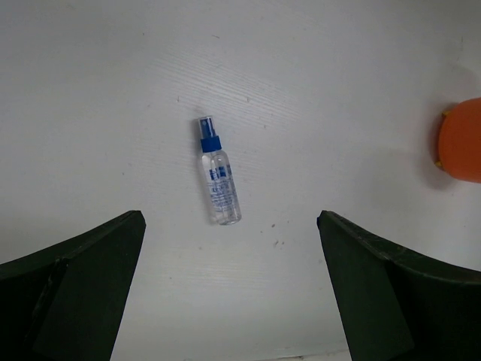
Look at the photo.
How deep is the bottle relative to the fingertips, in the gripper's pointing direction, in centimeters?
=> 15.2cm
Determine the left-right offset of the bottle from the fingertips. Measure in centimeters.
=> 2.5cm left
